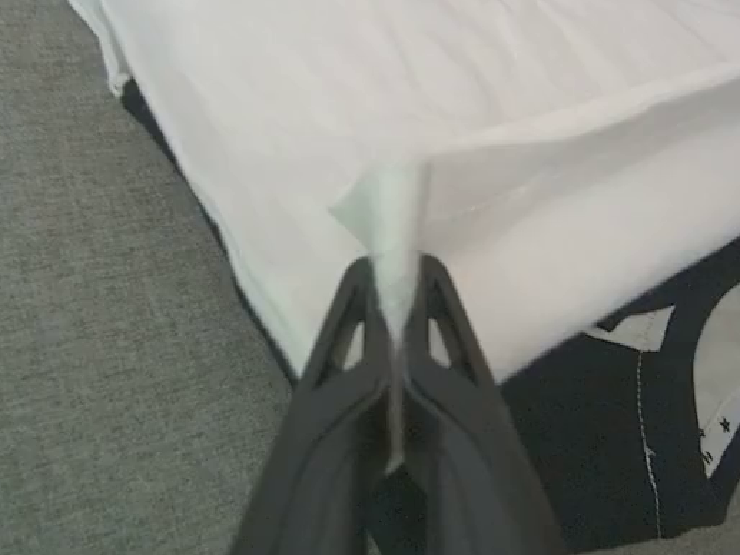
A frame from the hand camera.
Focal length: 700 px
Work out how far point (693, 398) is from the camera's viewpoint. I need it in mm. 223 millimetres
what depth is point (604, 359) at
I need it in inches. 8.7 inches
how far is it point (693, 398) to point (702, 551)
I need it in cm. 5.7 centimetres
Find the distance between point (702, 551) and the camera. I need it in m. 0.242 metres
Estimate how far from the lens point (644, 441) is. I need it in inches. 8.5 inches
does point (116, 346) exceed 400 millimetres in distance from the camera no
